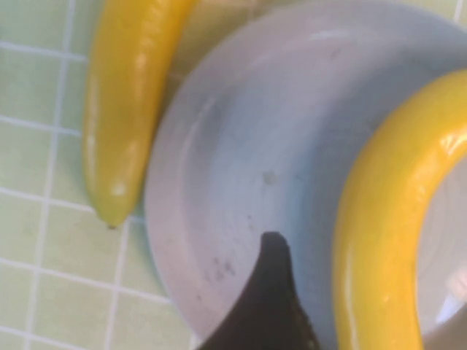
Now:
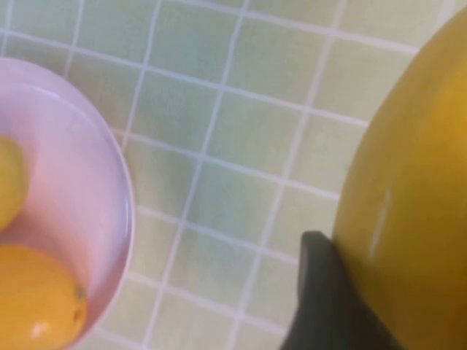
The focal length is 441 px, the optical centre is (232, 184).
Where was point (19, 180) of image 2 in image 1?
out of view
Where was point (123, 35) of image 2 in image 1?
out of view
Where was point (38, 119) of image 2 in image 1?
out of view
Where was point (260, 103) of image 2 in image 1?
out of view
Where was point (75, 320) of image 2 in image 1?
out of view
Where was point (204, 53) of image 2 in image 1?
out of view
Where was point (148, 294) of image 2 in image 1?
out of view
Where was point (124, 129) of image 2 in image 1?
out of view
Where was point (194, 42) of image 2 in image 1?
out of view
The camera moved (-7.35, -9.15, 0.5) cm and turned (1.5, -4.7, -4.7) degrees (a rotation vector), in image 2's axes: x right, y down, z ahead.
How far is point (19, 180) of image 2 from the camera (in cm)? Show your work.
In image 1: out of view, so can't triangulate
Estimated depth ≈ 26.6 cm
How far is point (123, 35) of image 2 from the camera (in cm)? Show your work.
In image 1: out of view, so can't triangulate
Estimated depth ≈ 27.9 cm
